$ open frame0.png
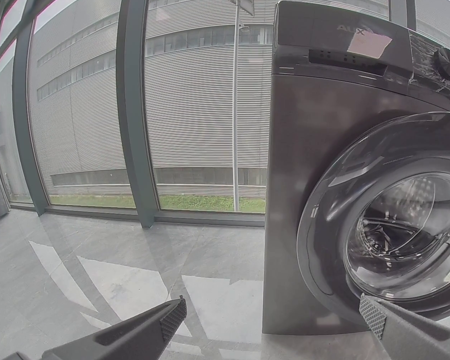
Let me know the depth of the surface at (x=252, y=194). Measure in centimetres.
around 114.0 centimeters
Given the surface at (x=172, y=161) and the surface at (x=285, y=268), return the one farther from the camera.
the surface at (x=172, y=161)
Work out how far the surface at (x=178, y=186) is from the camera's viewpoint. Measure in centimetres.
around 123.9 centimeters
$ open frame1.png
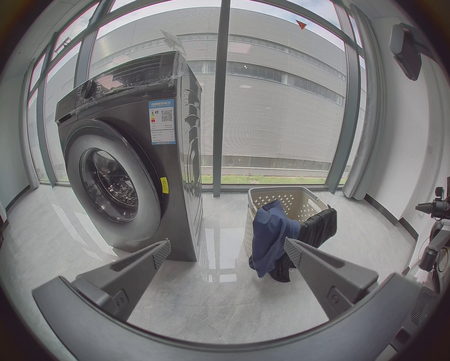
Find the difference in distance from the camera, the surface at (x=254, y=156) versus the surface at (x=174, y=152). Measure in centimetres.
around 85.6 centimeters
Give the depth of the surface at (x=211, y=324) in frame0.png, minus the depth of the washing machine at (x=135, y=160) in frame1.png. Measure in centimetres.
29.9 centimeters
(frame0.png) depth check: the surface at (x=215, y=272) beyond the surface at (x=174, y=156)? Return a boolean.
false
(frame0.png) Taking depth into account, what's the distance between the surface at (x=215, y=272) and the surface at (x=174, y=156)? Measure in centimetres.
around 72.8 centimeters
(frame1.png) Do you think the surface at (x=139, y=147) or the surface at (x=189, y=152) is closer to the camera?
the surface at (x=139, y=147)
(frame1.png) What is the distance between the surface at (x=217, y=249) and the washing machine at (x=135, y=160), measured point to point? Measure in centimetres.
around 62.6 centimeters
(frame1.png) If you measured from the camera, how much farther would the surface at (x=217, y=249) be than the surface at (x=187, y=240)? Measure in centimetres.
around 18.4 centimeters
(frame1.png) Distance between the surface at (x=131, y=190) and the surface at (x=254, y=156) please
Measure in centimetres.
around 103.2 centimeters
